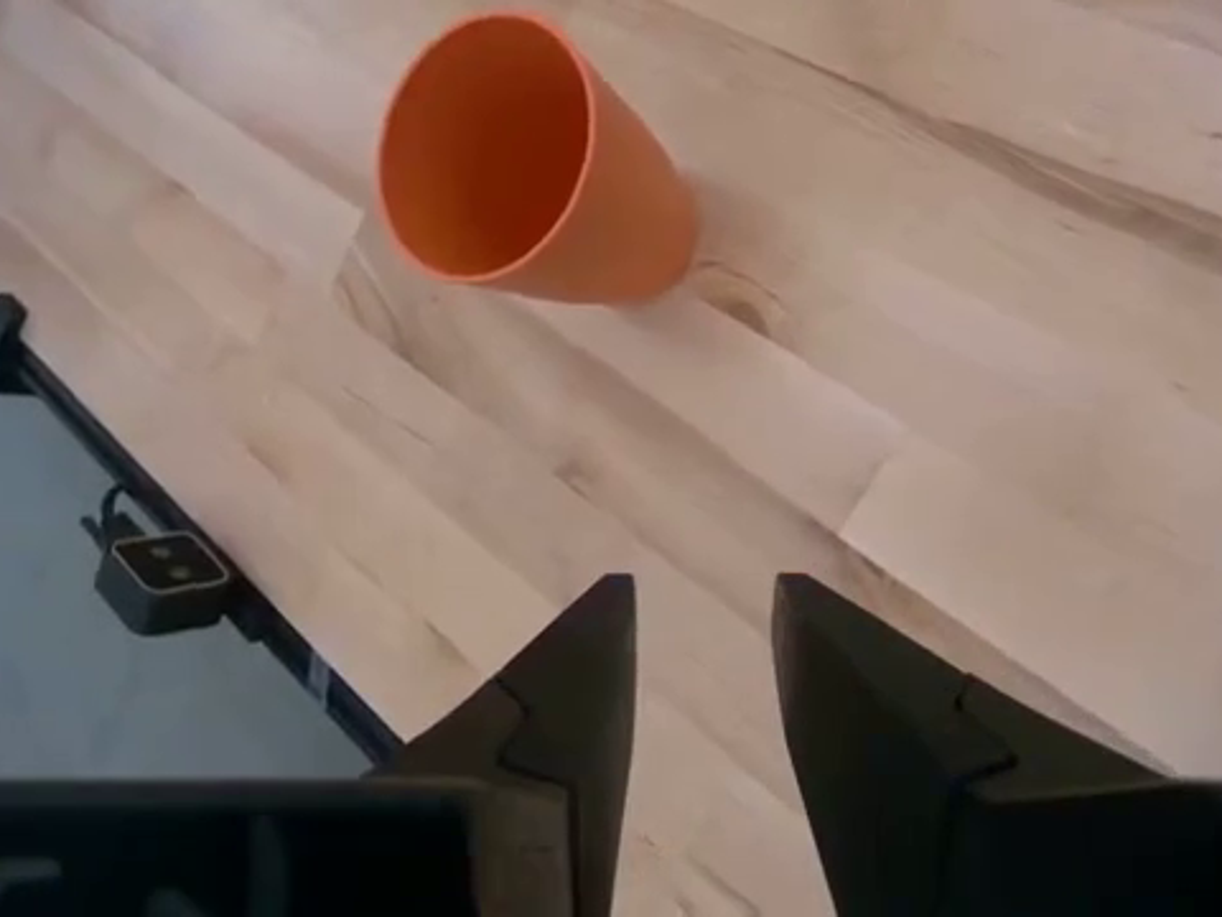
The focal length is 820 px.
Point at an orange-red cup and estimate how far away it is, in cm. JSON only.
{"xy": [538, 205], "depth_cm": 31.5}
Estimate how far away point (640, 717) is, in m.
0.328
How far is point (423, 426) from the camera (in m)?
0.379
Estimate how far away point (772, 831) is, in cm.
30.3
